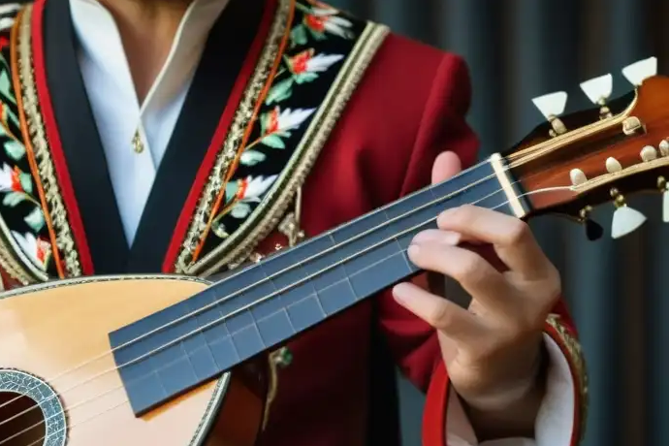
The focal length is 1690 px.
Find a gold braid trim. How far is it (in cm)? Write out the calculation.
Location: (43, 147)
Edge pixels: (18, 14), (71, 276)
Apparent size = √((71 - 18)² + (276 - 14)²) = 267 px
True size ≈ 19.5 cm
Depth = focal length · true size / apparent size = 1690 · 19.5 / 267 = 123.4 cm
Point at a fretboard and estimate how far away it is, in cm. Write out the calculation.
Location: (286, 292)
Edge pixels: (122, 378), (497, 178)
Apparent size = √((497 - 122)² + (378 - 178)²) = 425 px
True size ≈ 26.3 cm
Depth = focal length · true size / apparent size = 1690 · 26.3 / 425 = 104.6 cm
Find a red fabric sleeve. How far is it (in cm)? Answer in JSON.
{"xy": [417, 333], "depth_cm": 123.4}
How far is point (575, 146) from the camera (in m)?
1.022
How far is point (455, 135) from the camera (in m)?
1.253
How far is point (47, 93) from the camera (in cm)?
125.2
